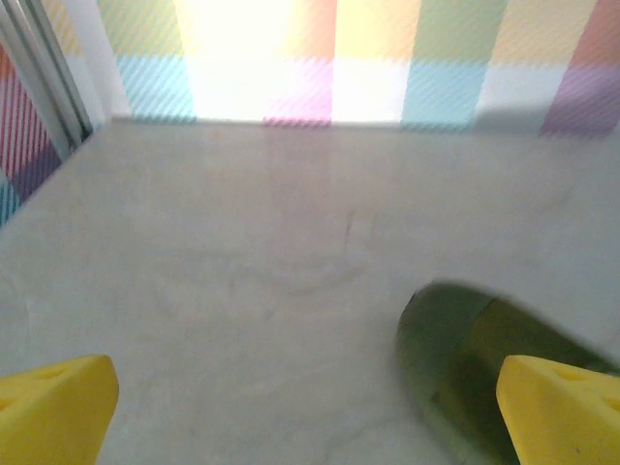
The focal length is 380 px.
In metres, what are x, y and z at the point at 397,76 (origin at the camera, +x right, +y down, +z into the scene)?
(0.110, -0.185, 0.445)

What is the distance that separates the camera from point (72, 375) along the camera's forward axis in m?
0.08

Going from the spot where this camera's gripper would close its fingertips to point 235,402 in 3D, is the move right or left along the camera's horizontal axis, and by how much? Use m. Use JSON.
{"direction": "left", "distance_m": 0.042}

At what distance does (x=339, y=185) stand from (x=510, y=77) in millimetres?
246

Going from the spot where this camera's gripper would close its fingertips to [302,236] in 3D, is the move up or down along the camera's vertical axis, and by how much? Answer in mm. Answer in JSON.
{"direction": "up", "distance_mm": 32}

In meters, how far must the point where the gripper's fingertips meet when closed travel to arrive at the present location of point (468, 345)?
0.15

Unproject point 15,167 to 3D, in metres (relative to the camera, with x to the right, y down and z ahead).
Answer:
(-0.332, -0.077, 0.433)

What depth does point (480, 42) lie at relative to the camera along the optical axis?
1.360ft

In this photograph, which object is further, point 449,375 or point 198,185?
point 198,185

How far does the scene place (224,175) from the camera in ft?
1.32

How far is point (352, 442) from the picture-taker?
211mm

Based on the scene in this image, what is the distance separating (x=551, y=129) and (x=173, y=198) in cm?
46.1

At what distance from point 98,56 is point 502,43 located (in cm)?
46.8

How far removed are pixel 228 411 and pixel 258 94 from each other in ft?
1.22

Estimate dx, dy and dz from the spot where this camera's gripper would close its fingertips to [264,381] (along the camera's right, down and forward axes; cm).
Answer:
(-2.6, 5.7, 14.5)

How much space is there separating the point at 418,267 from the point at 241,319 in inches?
5.74

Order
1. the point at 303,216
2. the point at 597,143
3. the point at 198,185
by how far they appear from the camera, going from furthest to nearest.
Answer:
the point at 597,143, the point at 198,185, the point at 303,216

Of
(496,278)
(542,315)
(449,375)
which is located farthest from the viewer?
(496,278)

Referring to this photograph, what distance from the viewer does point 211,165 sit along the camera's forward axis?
42.0 centimetres

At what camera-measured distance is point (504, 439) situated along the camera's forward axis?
18.0 cm

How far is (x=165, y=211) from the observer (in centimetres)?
36.1

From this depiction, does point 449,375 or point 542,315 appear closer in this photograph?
point 449,375

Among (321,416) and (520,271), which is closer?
(321,416)

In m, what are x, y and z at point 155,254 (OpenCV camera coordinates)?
(-0.125, 0.017, 0.319)

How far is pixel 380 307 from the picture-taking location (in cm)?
27.9

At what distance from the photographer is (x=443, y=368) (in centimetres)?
20.5

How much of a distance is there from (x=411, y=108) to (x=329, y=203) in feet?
0.64
